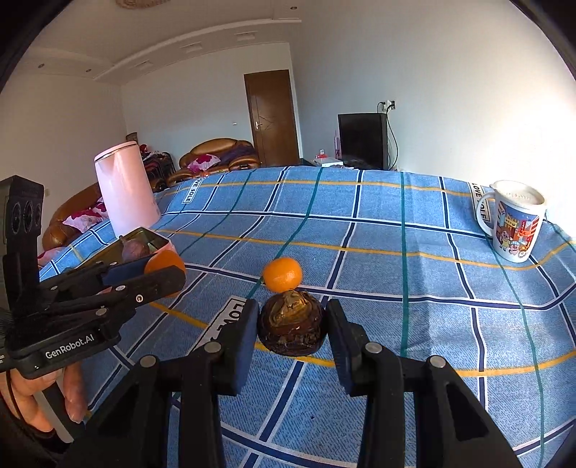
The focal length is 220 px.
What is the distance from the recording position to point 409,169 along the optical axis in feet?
4.421

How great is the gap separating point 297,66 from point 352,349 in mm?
4429

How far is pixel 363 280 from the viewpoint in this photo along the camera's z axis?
0.739 feet

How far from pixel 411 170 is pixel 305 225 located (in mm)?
1390

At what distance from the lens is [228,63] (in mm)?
2987

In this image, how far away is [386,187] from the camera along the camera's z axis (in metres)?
0.346

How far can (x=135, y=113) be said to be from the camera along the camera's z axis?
2.968 meters

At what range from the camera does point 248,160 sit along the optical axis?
323.0 centimetres

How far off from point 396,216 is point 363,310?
0.196m

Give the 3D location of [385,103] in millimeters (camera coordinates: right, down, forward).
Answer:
(718, -1108, 1313)

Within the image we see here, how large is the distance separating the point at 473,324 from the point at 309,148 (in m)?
4.073

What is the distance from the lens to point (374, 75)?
130.8cm

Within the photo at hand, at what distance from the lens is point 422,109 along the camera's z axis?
39.71 inches

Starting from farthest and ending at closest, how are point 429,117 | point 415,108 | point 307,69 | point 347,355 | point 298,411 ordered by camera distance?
point 307,69 → point 415,108 → point 429,117 → point 298,411 → point 347,355

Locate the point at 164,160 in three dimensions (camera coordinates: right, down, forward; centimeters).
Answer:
(-235.5, -164.4, 340.6)

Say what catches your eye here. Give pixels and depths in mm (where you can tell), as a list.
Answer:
- pink kettle (124,187): 379 mm
- cartoon mug (514,219)
- dark brown round fruit (292,324): 103 mm

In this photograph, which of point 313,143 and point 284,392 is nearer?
point 284,392

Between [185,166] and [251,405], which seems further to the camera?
[185,166]
